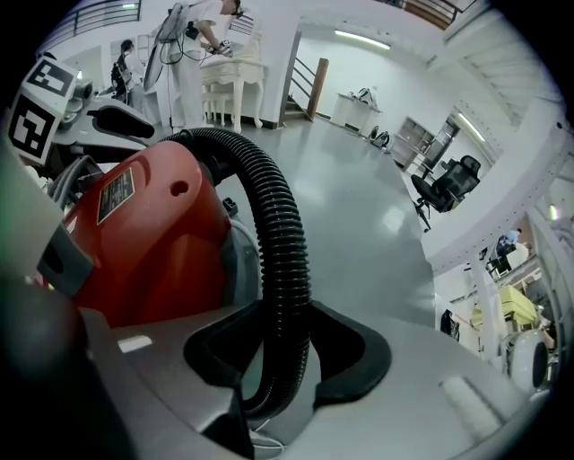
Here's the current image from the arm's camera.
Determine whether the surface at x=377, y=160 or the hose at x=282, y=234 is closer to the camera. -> The hose at x=282, y=234
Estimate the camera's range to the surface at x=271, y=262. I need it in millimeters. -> 89 mm
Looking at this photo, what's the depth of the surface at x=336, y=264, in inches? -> 21.9 in
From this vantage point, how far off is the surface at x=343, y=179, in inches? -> 40.1 in
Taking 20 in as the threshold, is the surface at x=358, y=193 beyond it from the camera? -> Yes
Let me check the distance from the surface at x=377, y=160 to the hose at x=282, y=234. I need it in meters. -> 2.372 m
